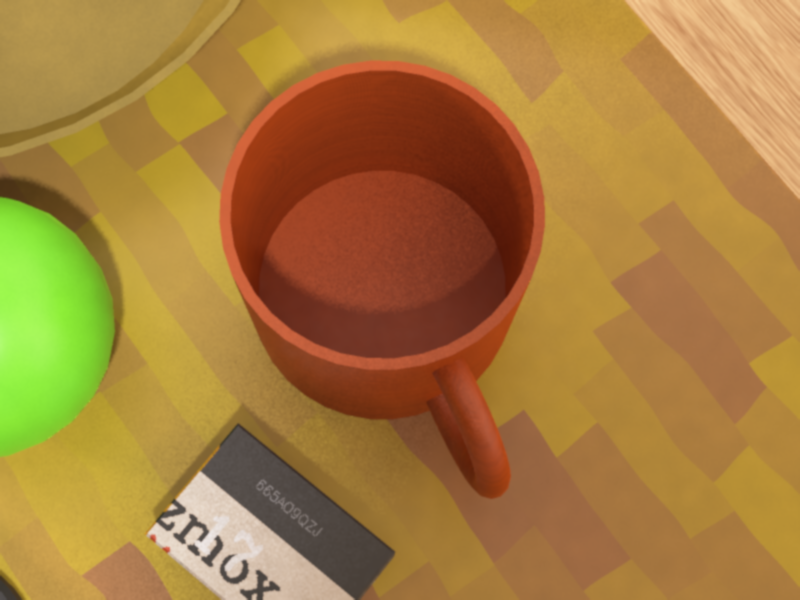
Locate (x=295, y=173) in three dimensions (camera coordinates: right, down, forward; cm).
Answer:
(-3.3, -4.0, 38.6)

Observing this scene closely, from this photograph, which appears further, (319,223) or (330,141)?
(319,223)

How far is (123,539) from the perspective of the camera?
1.264 ft

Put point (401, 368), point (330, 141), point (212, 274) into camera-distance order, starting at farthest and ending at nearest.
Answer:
point (212, 274) > point (330, 141) > point (401, 368)

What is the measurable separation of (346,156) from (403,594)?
5.60 inches

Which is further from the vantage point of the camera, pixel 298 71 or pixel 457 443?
pixel 298 71

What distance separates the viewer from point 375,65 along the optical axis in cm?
33.8

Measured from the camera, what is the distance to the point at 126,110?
423 millimetres

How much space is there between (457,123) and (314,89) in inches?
1.80

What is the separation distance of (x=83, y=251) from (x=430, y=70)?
0.117m

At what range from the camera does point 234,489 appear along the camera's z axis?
0.361 meters

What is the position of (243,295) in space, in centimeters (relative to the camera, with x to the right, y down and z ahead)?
(-4.2, -0.1, 32.1)

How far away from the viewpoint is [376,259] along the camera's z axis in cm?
40.6

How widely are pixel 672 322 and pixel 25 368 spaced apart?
0.208m

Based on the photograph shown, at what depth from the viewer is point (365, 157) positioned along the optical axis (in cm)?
40.1

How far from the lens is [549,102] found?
1.397 ft

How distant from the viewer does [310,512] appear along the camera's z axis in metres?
0.359
